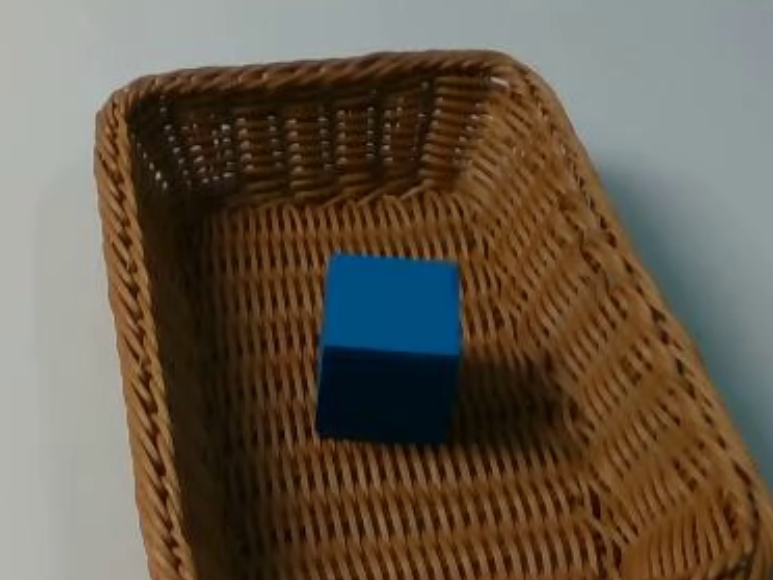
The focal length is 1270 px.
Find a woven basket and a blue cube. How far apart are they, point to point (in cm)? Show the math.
Woven basket: at (591, 510), depth ≈ 47.5 cm
Blue cube: at (391, 308), depth ≈ 47.2 cm
Gap in the image plane ≈ 10.5 cm
Depth gap = 47.5 - 47.2 = 0.3 cm
Straight-line distance = √(gap in the image plane² + depth gap²) = √(10.5² + 0.3²) = 10.5 cm
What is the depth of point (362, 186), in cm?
59.8
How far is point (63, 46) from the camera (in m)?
0.70
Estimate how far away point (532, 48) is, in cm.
69.8
